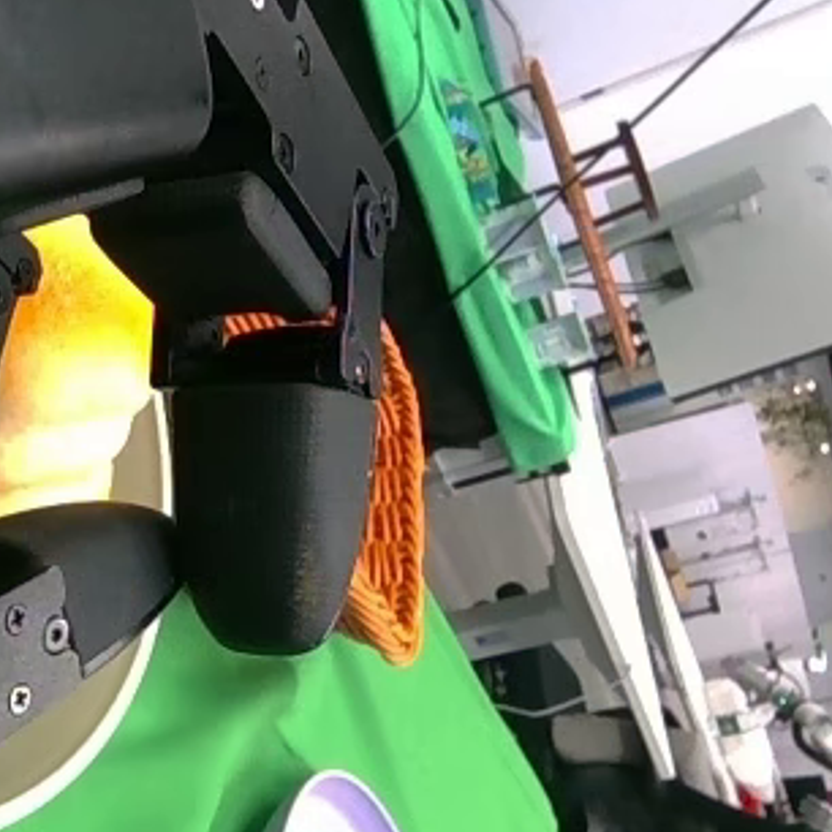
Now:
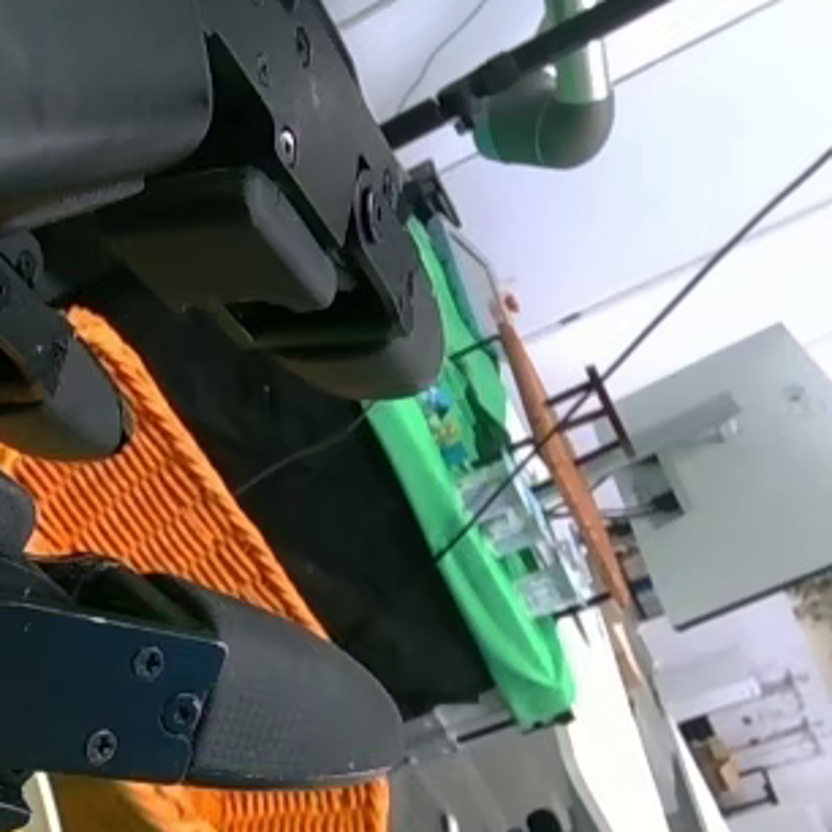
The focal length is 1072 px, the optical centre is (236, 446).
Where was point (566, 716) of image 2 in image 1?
[562, 467]
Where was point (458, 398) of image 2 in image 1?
[484, 140]
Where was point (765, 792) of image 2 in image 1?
[709, 603]
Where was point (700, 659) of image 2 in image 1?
[665, 474]
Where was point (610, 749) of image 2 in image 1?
[592, 514]
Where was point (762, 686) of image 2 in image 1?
[721, 504]
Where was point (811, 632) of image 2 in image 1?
[775, 456]
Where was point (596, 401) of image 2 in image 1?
[622, 156]
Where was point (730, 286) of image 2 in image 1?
[762, 71]
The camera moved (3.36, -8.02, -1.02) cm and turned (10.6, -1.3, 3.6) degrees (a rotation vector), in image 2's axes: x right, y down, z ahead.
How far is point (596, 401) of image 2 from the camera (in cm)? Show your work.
Match in image 1: (622, 156)
Lens distortion: small
With the camera's turn undone = (622, 156) rotated by (-10.6, 1.3, -3.6) degrees = (624, 336)
Disparity in y = 336 - 401 = -65 px
Pixels from centre = 336 - 446 = -110 px
Depth = (focal length · move down - pixels from centre · move ahead) / disparity = (1072 · (-8.02) - (-110) · (-1.02)) / (-65) = (-8597.44 - 112.2) / (-65) = -8709.64 / (-65) = 134.0 cm
